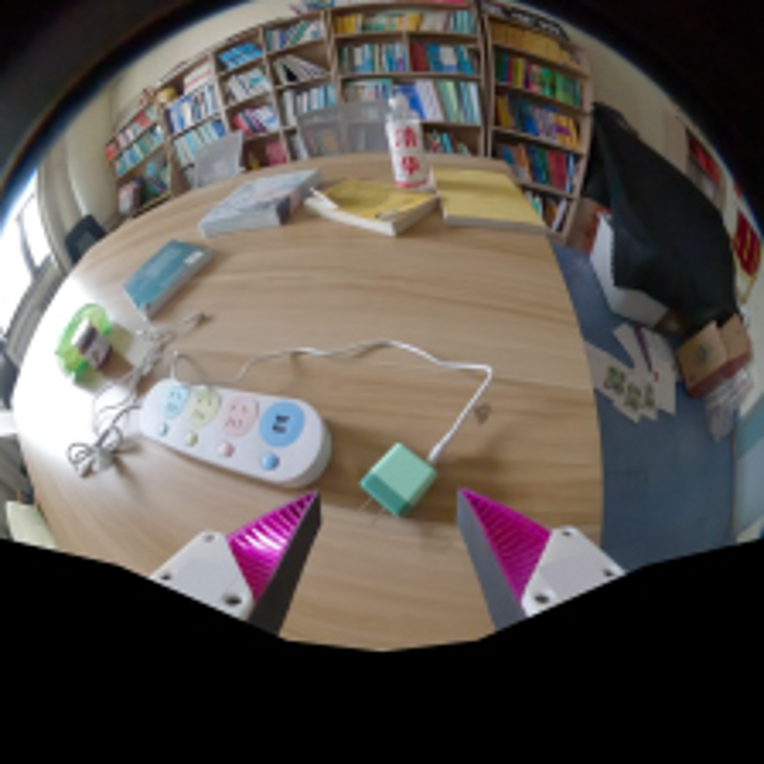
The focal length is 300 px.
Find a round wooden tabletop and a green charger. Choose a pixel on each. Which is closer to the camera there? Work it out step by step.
Round wooden tabletop: pixel (513, 325), depth ≈ 30.4 cm
Green charger: pixel (400, 479), depth ≈ 20.4 cm
Comparison: 20.4 < 30.4
Closer: green charger
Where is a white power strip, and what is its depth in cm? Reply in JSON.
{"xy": [230, 428], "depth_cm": 23.3}
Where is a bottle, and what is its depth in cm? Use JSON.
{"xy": [407, 144], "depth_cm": 38.6}
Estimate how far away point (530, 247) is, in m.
0.382
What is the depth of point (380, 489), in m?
0.202
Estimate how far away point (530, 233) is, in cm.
40.2
